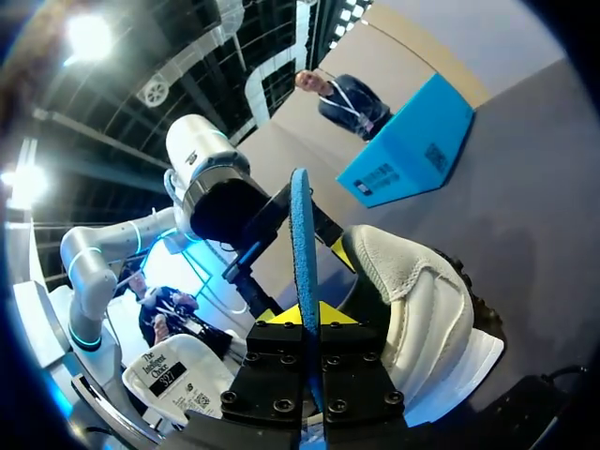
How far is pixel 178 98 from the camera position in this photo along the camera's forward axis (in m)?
2.935

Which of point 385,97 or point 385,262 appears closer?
point 385,262

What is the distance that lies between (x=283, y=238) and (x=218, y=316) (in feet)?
3.186

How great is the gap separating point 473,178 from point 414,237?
0.132 meters

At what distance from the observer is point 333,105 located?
121.1 centimetres

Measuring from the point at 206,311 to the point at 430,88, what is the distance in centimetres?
205.7

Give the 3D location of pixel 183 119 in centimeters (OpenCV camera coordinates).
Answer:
(-22.6, -19.3, 24.8)

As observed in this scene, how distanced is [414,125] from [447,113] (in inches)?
4.93

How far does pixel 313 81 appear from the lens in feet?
3.399

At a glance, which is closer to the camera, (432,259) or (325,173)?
(432,259)

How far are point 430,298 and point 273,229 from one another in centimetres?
16.4

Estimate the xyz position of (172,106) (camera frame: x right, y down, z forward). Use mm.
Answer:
(-3213, -2827, 2949)

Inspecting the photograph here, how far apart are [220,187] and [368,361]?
5.99 inches

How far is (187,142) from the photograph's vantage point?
0.723 feet

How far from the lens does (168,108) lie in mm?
2904

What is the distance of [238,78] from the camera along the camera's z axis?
365.9 cm

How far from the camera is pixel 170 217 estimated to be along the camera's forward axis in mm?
548

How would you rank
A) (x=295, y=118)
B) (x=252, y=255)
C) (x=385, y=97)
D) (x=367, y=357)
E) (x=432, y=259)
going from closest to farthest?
1. (x=367, y=357)
2. (x=432, y=259)
3. (x=252, y=255)
4. (x=385, y=97)
5. (x=295, y=118)

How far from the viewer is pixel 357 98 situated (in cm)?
113.7

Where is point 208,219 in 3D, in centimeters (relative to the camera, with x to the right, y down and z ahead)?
(-9.1, -0.9, 15.4)

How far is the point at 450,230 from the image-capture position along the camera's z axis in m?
0.203

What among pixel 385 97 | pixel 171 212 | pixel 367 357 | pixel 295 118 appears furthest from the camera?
pixel 295 118

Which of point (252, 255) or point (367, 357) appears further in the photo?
point (252, 255)
